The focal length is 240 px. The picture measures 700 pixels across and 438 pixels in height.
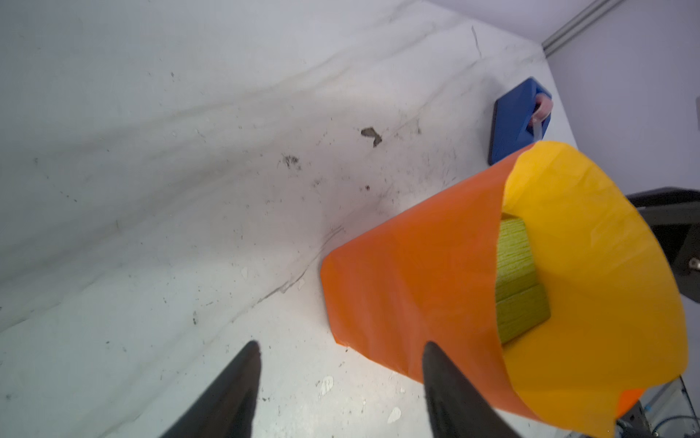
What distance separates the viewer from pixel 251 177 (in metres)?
0.258

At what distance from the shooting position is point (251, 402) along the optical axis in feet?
0.280

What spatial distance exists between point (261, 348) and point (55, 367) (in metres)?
0.139

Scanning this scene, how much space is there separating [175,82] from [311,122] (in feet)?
0.469

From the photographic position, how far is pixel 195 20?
0.895 feet

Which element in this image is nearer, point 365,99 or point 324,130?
point 324,130

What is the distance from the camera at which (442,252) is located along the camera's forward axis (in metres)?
0.120

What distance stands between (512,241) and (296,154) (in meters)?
0.227

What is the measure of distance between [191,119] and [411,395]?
363 mm

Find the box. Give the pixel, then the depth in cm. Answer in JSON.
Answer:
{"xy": [518, 288], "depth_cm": 19.1}

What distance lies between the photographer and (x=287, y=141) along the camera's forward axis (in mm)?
285

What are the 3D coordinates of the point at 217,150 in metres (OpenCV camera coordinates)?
(-0.129, -0.064, 0.250)

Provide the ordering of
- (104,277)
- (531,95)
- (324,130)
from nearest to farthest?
1. (104,277)
2. (324,130)
3. (531,95)

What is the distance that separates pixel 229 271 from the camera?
23.0 centimetres

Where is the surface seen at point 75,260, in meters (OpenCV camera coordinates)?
(-0.207, 0.031, 0.189)

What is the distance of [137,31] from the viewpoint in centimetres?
24.5

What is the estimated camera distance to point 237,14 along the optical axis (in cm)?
29.6
